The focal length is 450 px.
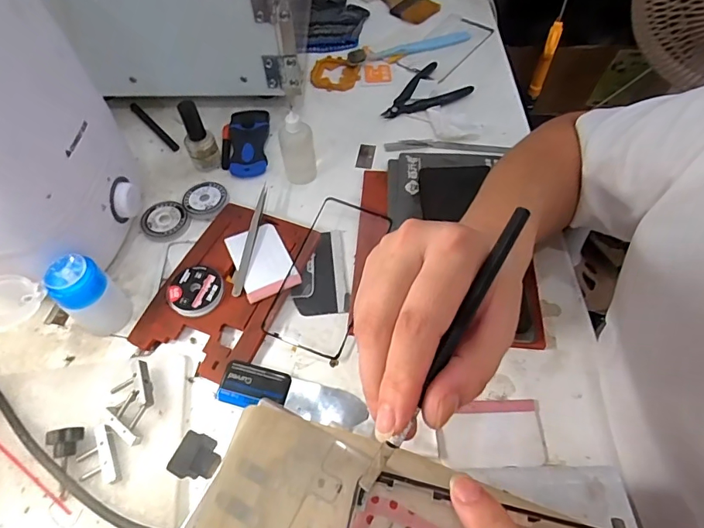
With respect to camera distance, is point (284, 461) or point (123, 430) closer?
point (284, 461)

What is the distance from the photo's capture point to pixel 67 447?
33.5cm

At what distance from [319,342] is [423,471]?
8.12 inches

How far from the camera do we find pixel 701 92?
0.29 meters

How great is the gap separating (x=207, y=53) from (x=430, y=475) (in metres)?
0.49

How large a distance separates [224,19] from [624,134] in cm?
39.3

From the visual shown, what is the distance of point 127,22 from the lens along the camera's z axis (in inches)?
18.55

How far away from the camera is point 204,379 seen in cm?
37.8

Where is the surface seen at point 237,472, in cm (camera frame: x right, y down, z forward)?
(-5.1, 9.3, 19.9)

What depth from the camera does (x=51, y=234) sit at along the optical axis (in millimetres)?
353

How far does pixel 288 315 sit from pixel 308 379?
0.06 m

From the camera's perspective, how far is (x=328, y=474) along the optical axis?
197mm

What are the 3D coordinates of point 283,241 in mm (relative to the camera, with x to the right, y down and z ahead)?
(-68, -22, 439)

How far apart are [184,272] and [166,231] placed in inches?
2.72

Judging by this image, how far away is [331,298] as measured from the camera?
41.6 cm

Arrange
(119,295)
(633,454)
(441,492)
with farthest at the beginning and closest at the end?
(119,295) > (633,454) > (441,492)

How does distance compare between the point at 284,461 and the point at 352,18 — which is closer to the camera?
the point at 284,461

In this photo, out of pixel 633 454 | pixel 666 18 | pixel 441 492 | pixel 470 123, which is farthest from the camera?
pixel 666 18

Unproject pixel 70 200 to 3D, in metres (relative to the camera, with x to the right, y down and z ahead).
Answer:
(-0.224, -0.051, 0.357)

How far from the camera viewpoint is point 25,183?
31.7cm

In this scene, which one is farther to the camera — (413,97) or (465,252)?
(413,97)

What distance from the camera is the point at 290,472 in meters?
0.20

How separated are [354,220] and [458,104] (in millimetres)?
213
